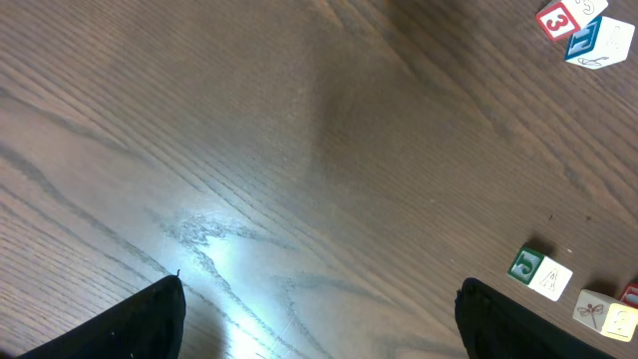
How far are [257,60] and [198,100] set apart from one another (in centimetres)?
5.9

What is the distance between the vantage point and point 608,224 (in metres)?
0.304

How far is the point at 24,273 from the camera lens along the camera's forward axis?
0.865 ft

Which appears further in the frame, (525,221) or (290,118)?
(525,221)

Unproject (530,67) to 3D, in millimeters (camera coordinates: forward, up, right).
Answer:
(287, 101, 187)

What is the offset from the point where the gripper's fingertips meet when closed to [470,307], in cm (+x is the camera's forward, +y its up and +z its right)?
(-0.8, -0.1, 4.1)

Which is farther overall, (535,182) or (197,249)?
(535,182)

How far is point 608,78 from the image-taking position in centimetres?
29.3

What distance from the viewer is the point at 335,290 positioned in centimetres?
28.7

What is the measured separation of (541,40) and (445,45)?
9.0 centimetres

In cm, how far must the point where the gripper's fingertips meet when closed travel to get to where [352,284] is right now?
20.3

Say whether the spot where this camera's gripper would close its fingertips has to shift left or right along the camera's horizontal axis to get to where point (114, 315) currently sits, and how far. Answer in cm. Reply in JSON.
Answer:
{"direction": "left", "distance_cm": 4.3}

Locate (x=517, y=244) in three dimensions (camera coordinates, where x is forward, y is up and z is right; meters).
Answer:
(0.298, -0.060, 0.181)

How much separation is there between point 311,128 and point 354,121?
0.122 ft

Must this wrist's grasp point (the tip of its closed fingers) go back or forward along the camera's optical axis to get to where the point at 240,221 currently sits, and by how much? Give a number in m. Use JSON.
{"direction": "forward", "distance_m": 0.180}

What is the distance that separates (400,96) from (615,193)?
227mm

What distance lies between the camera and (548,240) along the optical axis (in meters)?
0.300

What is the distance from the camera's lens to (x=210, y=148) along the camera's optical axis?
0.269 m

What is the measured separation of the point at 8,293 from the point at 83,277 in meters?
0.059

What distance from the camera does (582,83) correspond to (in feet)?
0.957

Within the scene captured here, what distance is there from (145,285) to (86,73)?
0.591ft

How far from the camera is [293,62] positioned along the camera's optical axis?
270mm

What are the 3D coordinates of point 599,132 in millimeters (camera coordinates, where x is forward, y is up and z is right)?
(296, 44, 257)

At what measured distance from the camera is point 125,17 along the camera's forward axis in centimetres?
25.6
